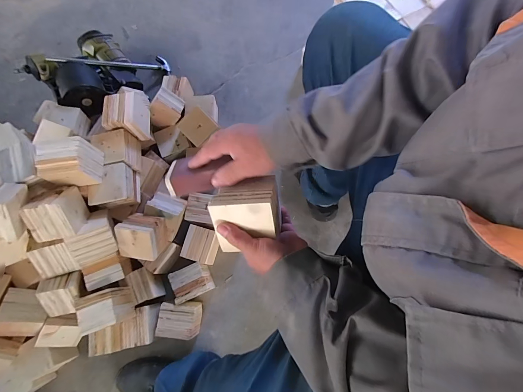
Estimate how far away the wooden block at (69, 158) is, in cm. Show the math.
Edges: (34, 161), (103, 161)
Actual size ~ 16.1 cm
Size in the image = 103 - 34 = 69 px
Focal length ~ 270 px
Distance from the camera = focal length * actual size / size in the image = 270 * 16.1 / 69 = 63.0 cm
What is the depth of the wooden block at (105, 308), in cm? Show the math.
Edges: (76, 318), (134, 297)
Actual size ~ 15.4 cm
Size in the image = sqrt((134 - 76)**2 + (318 - 297)**2) = 62 px
Distance from the camera = focal length * actual size / size in the image = 270 * 15.4 / 62 = 67.1 cm
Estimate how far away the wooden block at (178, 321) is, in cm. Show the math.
Edges: (157, 320), (201, 320)
Actual size ~ 12.2 cm
Size in the image = 201 - 157 = 44 px
Distance from the camera = focal length * actual size / size in the image = 270 * 12.2 / 44 = 74.9 cm
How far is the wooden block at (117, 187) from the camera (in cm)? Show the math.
Edges: (87, 186), (140, 186)
Actual size ~ 13.5 cm
Size in the image = 140 - 87 = 53 px
Distance from the camera = focal length * actual size / size in the image = 270 * 13.5 / 53 = 68.8 cm
